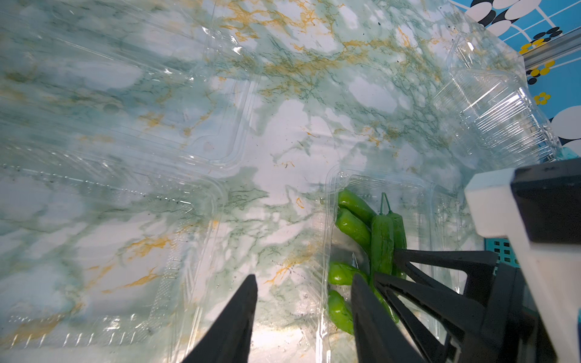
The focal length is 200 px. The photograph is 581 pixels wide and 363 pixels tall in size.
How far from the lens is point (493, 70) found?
464mm

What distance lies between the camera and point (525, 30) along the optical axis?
50.6cm

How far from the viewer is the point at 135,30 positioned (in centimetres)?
17.0

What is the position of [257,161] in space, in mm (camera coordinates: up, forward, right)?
(9, 202, -42)

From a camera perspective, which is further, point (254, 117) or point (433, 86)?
point (433, 86)

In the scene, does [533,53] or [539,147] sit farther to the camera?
[533,53]

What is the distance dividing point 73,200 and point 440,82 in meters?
0.49

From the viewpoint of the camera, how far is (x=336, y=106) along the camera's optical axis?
25.3cm

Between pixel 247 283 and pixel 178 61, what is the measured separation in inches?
7.41

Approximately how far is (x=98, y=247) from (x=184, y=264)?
57 millimetres

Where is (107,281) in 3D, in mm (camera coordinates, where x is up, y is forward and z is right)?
(-74, 144, -137)

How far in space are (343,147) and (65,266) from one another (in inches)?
9.99

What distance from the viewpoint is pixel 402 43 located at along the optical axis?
32.7 centimetres

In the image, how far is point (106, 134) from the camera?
15.4 centimetres

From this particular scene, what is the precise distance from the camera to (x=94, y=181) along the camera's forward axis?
0.15m

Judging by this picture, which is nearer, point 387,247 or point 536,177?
point 536,177

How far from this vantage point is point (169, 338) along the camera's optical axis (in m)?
0.15

